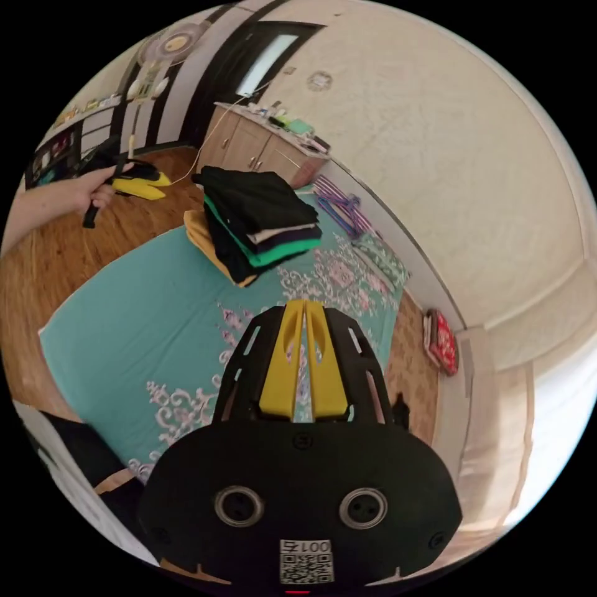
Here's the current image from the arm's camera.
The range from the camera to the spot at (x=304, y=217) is 54 centimetres.
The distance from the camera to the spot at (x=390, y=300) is 151 centimetres.
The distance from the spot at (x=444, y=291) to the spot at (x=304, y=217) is 186 centimetres.
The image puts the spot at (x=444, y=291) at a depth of 152 centimetres.
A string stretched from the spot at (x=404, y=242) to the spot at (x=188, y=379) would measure 195 centimetres.
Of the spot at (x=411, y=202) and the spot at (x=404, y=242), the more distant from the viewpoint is the spot at (x=404, y=242).
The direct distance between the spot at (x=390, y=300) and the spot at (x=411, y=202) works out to 96 centimetres.
